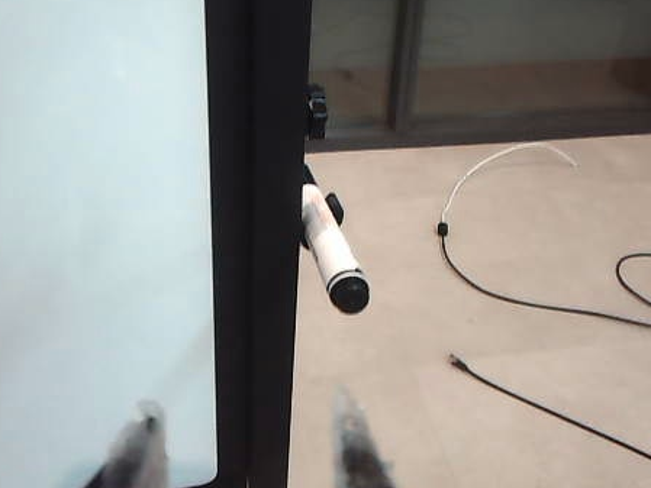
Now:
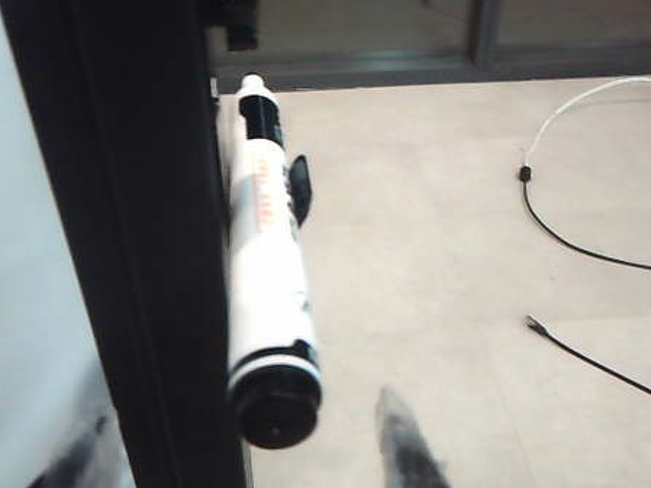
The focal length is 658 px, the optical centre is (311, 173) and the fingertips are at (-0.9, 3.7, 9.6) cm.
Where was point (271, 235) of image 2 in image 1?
[332, 229]
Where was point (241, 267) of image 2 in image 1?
[320, 242]
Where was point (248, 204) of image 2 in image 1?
[314, 216]
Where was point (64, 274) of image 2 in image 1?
[203, 270]
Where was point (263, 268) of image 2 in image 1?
[332, 243]
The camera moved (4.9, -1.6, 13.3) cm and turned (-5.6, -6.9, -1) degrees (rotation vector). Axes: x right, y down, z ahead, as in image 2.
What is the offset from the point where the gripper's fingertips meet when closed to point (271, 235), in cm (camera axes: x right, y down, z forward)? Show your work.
Same point in image 1: (332, 229)
Lens distortion: small
Corrected for the turn = (332, 229) rotated by (5.6, 6.9, 1) degrees = (411, 166)
Disparity in x = 411 − 271 = 140 px
Pixels from centre = 411 − 311 = 100 px
Depth = (focal length × move right − pixels from centre × move ahead) / disparity = (658 × 4.9 − 100 × 13.3) / 140 = (3224.2 − 1330) / 140 = 1894.2 / 140 = 13.5 cm
Right of the camera = (x − centre x) × depth / focal length = (271 − 311) × 13.5 / 658 = -0.8 cm
Down from the camera = (y − centre y) × depth / focal length = (235 − 173) × 13.5 / 658 = 1.3 cm
Offset = (right, down, depth) − fingertips = (-0.8, 1.3, 13.5) − (-0.9, 3.7, 9.6) = (0.1, -2.4, 3.9) cm
Would closing now pinch that exact spot? no
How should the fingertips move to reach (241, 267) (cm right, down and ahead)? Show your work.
Same point in image 1: (320, 242)
Lens distortion: small
Corrected for the turn = (320, 242) rotated by (5.6, 6.9, 1) degrees = (399, 179)
Disparity in x = 399 − 241 = 158 px
Pixels from centre = 399 − 311 = 88 px
Depth = (focal length × move right − pixels from centre × move ahead) / disparity = (658 × 4.9 − 88 × 13.3) / 158 = (3224.2 − 1170.4) / 158 = 2053.8 / 158 = 13.0 cm
Right of the camera = (x − centre x) × depth / focal length = (241 − 311) × 13.0 / 658 = -1.4 cm
Down from the camera = (y − centre y) × depth / focal length = (267 − 173) × 13.0 / 658 = 1.9 cm
Offset = (right, down, depth) − fingertips = (-1.4, 1.9, 13.0) − (-0.9, 3.7, 9.6) = (-0.5, -1.8, 3.4) cm
Would closing now pinch that exact spot? no
